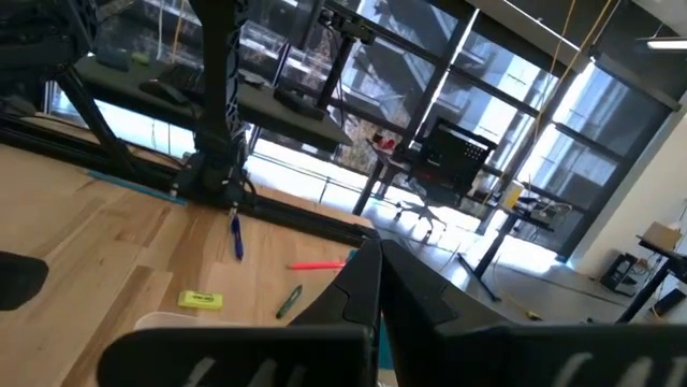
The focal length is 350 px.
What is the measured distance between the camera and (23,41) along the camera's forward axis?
8.80 inches

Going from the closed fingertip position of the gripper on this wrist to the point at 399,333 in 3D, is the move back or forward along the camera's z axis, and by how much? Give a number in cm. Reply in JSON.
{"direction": "back", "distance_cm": 2.9}

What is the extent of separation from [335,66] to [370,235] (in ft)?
2.93

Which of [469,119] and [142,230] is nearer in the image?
[142,230]

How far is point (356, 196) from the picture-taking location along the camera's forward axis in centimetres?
361.5

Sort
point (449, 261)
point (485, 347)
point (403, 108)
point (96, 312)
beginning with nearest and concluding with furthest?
point (485, 347), point (96, 312), point (449, 261), point (403, 108)

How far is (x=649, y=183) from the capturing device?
4.20m

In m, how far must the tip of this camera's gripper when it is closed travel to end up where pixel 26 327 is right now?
0.38

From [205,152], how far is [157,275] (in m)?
0.27

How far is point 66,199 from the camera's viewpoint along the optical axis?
48.8cm

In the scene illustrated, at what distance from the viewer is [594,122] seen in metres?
4.02

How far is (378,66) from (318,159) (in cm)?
110.6

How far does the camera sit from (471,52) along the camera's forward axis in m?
3.51

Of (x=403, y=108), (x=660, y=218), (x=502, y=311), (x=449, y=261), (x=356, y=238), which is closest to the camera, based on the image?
(x=356, y=238)

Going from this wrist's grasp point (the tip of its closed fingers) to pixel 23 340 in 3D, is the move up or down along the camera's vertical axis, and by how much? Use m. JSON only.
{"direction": "down", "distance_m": 0.108}

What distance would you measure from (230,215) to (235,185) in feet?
0.24

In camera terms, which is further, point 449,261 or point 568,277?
point 568,277

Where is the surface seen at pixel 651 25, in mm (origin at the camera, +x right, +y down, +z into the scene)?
(3141, -1760, 3611)

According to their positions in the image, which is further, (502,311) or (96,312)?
(502,311)

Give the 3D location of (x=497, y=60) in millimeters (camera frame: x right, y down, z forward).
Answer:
(1518, -1371, 3573)

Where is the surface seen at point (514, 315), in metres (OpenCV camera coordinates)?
(1.321, 0.979, 2.783)

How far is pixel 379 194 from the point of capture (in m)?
3.62

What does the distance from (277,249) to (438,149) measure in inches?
75.40

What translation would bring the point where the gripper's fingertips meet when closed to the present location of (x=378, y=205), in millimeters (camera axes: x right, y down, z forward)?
(284, 110, 3578)

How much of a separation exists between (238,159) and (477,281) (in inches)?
115.80

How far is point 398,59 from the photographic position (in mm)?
3446

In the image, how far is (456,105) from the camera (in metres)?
3.68
